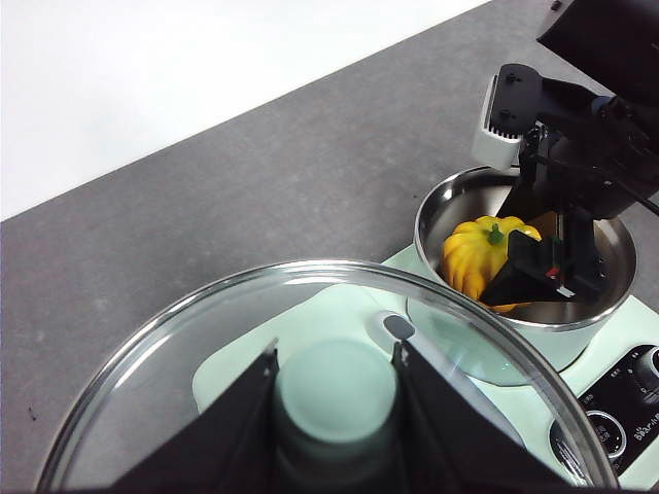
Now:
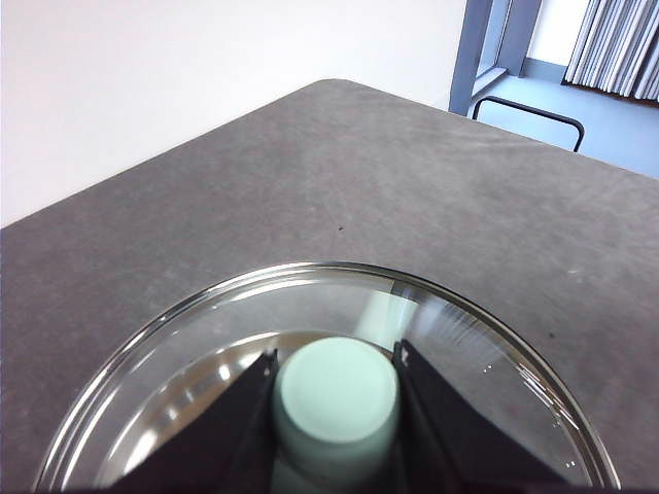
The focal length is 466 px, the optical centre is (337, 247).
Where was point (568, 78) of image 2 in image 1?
out of view
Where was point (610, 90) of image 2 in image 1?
out of view
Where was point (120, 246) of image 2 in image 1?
[364, 117]
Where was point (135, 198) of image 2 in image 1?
[371, 82]
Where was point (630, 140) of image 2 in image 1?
out of view
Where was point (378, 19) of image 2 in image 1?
out of view
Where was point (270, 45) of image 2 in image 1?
out of view
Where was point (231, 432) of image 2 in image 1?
on the gripper
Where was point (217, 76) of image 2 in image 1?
out of view
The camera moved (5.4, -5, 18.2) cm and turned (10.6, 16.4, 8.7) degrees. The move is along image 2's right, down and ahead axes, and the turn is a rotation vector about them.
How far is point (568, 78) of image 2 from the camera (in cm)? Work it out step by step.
Same point in image 1: out of view, so can't triangulate
Depth ≈ 311.7 cm
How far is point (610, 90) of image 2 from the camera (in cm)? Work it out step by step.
Same point in image 1: out of view, so can't triangulate
Depth ≈ 298.6 cm
